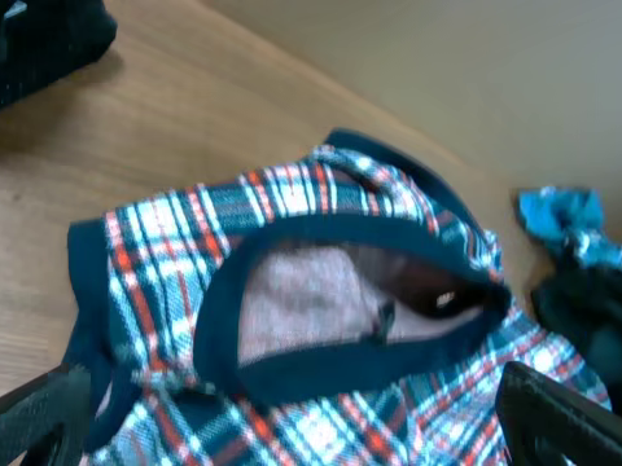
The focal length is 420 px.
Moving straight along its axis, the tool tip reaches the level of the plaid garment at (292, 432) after 6.3 cm.
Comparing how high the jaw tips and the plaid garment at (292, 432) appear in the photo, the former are higher.
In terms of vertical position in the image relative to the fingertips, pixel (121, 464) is further down.
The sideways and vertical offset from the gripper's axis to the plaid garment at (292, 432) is 0.2 cm left and 9.6 cm down.
